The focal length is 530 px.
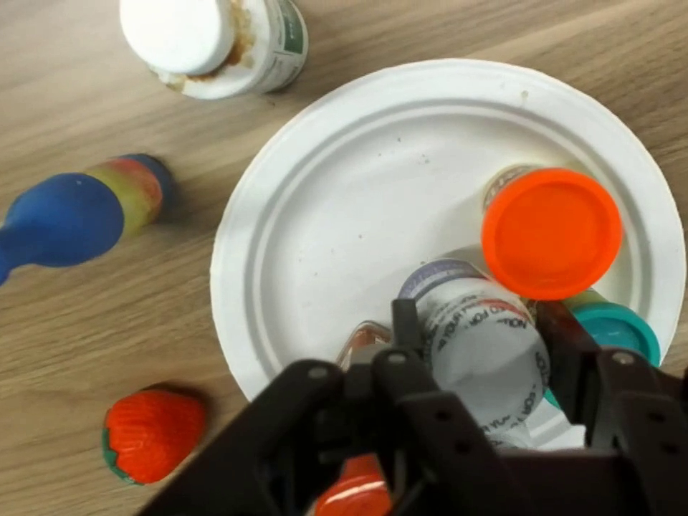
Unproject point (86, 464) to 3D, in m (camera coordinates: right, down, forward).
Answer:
(-0.150, 0.121, 0.320)

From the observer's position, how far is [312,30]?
22.6cm

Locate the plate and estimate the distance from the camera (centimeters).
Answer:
(332, 193), 24.7 centimeters

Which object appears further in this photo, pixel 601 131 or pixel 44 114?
pixel 44 114

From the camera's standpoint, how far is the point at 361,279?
0.262 metres

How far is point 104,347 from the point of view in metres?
0.291

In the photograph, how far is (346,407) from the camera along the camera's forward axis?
0.381 feet

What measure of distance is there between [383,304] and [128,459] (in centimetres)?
14.4

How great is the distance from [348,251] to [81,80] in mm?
141

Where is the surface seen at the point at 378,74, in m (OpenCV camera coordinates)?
(0.014, -0.074, 0.213)

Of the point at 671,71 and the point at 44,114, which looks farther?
the point at 44,114

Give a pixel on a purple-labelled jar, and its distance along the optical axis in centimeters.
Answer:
(488,365), 15.0 centimeters

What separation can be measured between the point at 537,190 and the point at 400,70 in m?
0.074

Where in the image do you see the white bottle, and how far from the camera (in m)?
[244, 56], 0.159 m

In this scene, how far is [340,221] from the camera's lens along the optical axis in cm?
25.2

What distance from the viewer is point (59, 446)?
31.6 cm

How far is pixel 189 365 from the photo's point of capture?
0.290 metres

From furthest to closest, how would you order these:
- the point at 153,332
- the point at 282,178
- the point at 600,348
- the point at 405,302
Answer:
the point at 153,332 > the point at 282,178 > the point at 405,302 > the point at 600,348

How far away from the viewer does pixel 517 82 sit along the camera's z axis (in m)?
0.206

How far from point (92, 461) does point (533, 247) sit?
279mm
